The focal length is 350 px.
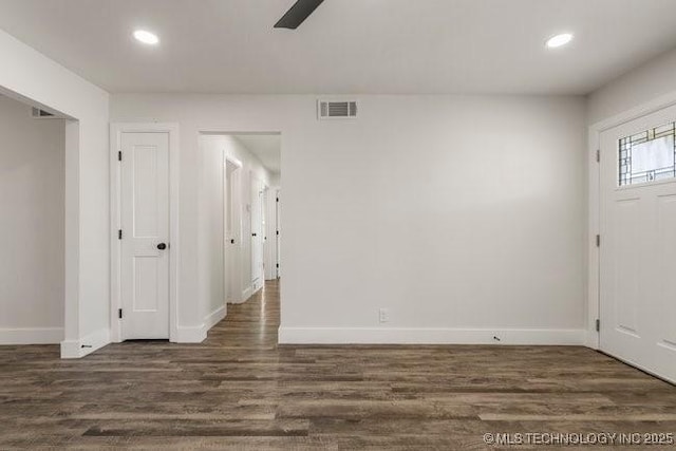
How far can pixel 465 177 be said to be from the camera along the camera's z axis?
3.52 meters

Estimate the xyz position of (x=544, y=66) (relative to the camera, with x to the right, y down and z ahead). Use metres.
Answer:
(1.70, -1.32, 2.89)

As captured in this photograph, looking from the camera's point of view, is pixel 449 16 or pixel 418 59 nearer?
pixel 449 16

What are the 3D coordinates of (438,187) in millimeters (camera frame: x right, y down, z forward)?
(1013, -382, 3521)

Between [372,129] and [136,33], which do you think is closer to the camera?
[136,33]

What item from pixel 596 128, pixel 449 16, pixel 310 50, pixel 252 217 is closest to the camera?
pixel 449 16

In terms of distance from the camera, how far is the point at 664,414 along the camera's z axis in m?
2.17

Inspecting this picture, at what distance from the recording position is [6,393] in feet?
8.03

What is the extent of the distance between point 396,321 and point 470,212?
132 cm

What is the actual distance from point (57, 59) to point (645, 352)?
531 centimetres

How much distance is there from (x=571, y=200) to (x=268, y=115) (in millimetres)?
3147

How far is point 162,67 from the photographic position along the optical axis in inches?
115

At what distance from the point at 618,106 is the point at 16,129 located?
18.5 feet

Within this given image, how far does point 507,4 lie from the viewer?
83.4 inches

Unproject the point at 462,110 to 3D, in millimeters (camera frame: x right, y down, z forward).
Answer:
(1248, -1158, 3527)

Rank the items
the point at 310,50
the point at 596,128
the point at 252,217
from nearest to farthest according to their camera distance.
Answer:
the point at 310,50 → the point at 596,128 → the point at 252,217

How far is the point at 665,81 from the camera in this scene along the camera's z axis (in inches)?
105

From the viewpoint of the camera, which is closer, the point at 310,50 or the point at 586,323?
the point at 310,50

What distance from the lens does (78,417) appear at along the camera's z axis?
6.99 ft

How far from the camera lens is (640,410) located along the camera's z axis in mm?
2221

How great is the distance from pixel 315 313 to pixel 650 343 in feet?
9.24

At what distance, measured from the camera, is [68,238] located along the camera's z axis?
3117 mm

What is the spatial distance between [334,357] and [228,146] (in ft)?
10.3
